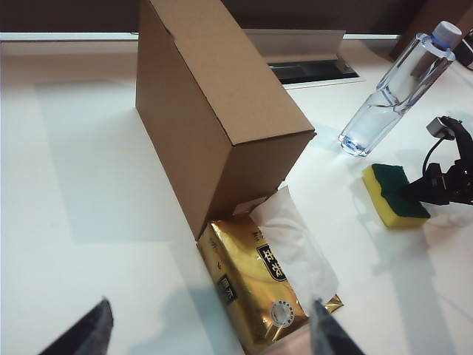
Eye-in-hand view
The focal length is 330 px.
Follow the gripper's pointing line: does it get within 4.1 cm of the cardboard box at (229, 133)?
yes

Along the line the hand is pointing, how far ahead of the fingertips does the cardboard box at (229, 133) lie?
19.4 cm

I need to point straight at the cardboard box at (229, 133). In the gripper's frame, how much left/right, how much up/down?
left: 0.4 cm / down: 2.2 cm

